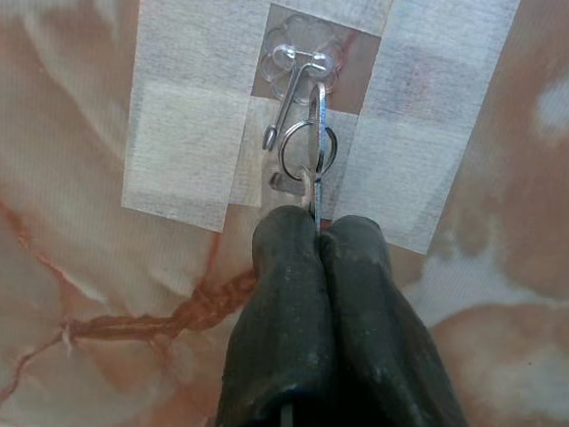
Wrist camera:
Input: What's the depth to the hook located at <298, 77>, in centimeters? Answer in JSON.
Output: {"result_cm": 11.2}
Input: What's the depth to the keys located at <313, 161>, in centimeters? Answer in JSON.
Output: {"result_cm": 11.7}
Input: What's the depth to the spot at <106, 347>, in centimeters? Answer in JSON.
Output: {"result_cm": 15.3}
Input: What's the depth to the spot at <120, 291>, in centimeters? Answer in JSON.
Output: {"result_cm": 14.2}
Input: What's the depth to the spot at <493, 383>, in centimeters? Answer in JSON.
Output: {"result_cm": 15.4}
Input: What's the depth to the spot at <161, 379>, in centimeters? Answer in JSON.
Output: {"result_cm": 15.8}
